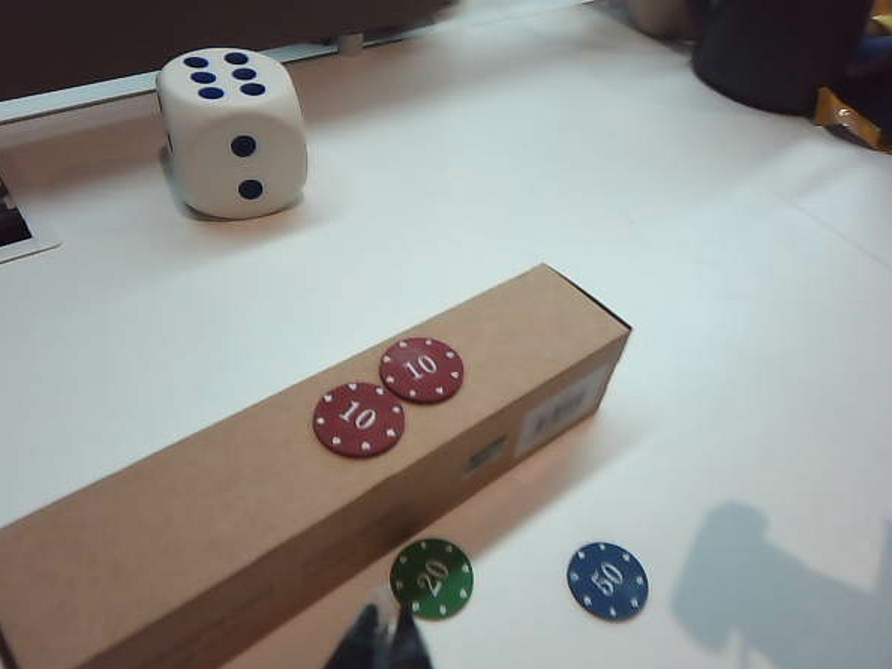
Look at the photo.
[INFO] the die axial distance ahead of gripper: 0.369 metres
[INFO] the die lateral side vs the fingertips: Left
